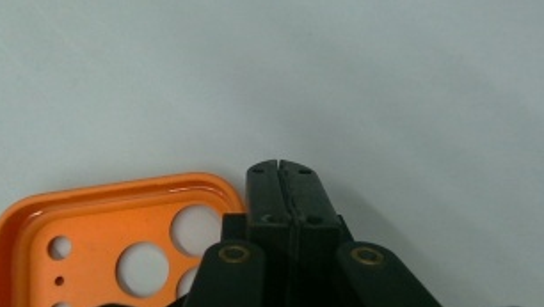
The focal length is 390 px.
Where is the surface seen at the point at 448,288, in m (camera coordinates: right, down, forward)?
(0.055, 0.042, 0.124)

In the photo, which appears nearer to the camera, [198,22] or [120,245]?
[120,245]

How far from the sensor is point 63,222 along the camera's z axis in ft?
0.40

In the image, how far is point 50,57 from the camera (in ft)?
0.48

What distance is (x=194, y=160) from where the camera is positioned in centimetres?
13.4

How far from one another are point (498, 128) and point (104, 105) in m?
0.14

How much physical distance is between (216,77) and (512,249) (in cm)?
11.6

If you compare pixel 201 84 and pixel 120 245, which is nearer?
pixel 120 245

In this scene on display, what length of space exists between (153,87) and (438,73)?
4.18 inches

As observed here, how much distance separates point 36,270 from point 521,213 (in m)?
0.16

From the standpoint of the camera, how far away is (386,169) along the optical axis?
0.446 ft

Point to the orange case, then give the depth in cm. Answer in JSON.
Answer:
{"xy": [84, 261], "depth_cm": 11.9}

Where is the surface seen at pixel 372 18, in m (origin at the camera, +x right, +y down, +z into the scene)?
(0.039, -0.053, 0.157)

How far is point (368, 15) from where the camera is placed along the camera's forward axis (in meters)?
0.16

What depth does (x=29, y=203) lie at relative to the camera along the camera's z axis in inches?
4.68

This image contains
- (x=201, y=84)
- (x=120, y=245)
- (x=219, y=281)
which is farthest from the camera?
(x=201, y=84)

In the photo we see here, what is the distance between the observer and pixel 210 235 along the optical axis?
125mm

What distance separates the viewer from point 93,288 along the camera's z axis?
4.61 inches
